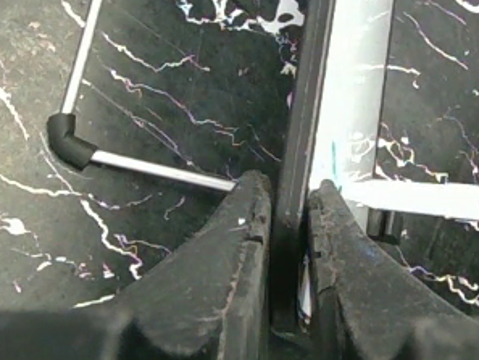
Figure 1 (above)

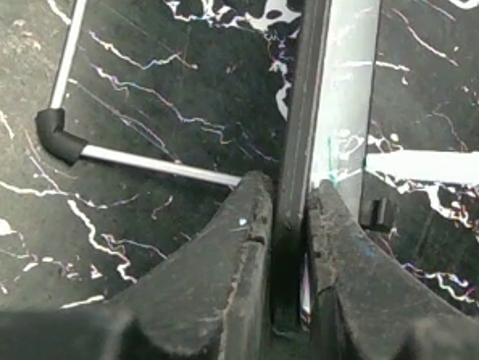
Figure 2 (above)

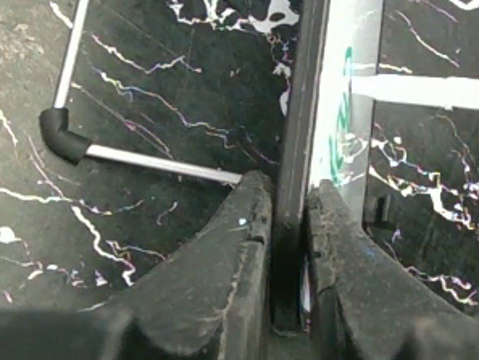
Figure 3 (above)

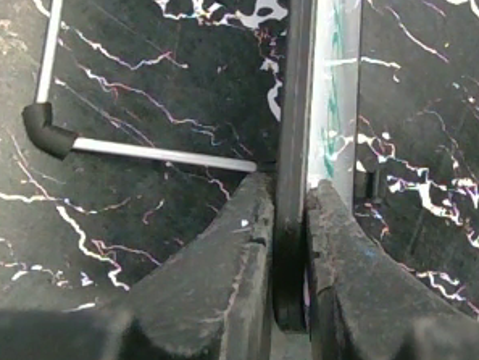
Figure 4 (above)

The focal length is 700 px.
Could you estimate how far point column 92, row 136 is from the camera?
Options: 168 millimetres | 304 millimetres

304 millimetres

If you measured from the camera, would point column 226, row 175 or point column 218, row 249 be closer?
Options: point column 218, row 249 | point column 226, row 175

point column 218, row 249

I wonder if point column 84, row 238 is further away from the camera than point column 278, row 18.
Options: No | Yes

No

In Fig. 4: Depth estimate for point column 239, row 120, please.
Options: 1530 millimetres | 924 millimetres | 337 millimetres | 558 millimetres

337 millimetres

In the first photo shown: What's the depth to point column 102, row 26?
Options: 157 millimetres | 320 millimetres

320 millimetres

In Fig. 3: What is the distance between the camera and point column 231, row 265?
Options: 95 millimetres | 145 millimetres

95 millimetres

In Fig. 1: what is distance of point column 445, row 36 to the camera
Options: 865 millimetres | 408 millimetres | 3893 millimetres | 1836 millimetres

408 millimetres

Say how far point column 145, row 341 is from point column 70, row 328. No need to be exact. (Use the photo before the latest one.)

8 millimetres

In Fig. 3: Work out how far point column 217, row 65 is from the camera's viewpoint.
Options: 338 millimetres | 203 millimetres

338 millimetres

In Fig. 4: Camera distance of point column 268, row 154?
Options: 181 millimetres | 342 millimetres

342 millimetres

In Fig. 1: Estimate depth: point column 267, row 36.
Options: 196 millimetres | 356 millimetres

356 millimetres

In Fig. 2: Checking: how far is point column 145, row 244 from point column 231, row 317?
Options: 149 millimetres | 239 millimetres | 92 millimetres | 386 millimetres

239 millimetres

